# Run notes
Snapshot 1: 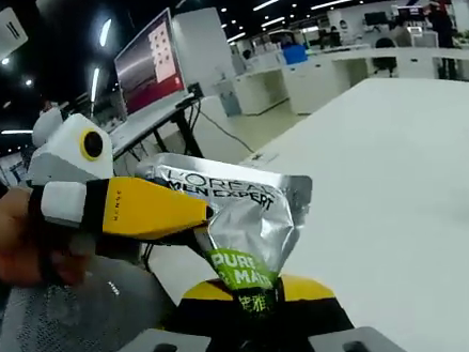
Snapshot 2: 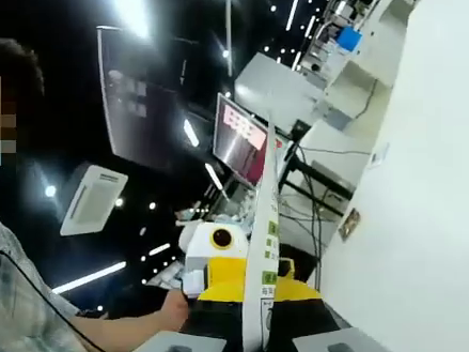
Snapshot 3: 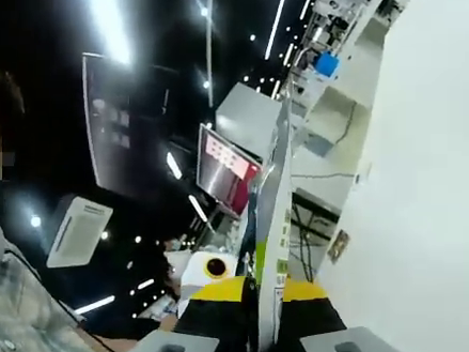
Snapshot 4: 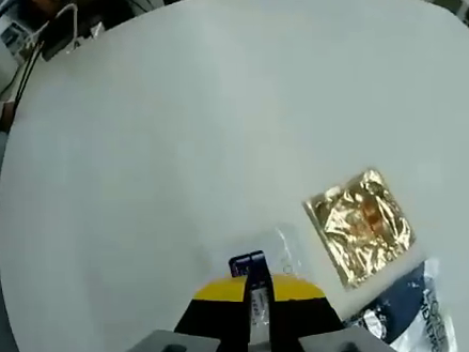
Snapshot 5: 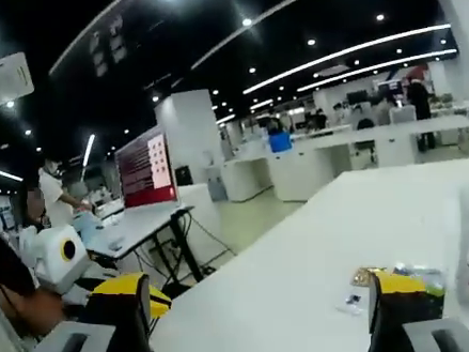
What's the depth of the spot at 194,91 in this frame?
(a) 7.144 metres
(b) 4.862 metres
b
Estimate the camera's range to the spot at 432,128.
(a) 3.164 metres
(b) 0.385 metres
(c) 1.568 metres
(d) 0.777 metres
c
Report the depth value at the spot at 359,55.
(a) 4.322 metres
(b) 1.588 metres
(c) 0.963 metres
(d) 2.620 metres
a
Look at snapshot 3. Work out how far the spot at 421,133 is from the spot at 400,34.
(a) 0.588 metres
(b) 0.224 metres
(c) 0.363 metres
a
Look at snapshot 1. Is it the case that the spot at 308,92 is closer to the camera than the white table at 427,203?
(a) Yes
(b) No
b
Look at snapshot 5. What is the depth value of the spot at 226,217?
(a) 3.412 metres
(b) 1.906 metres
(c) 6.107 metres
a
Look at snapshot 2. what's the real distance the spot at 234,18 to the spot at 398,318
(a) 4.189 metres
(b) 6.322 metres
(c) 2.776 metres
a
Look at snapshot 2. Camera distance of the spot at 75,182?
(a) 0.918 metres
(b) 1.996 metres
b
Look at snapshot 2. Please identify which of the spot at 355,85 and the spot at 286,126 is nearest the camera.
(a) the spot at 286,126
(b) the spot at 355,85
b
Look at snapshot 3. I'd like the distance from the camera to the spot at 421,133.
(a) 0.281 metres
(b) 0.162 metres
a
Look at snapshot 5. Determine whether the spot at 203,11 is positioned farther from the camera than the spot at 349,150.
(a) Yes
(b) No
b
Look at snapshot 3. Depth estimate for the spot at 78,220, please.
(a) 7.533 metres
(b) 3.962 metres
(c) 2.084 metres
c
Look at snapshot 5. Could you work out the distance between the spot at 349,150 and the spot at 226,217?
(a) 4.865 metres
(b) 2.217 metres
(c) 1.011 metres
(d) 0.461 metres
b
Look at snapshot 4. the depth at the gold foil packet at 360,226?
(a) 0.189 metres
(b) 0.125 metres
b
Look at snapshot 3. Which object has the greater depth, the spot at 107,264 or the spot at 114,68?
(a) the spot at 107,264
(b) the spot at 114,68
a
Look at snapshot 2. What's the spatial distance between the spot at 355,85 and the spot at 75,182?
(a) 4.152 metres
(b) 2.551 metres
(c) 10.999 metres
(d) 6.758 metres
a
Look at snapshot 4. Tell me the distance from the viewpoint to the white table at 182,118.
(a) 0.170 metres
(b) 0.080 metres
a
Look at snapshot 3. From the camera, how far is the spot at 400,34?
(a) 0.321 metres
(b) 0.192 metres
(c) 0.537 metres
c
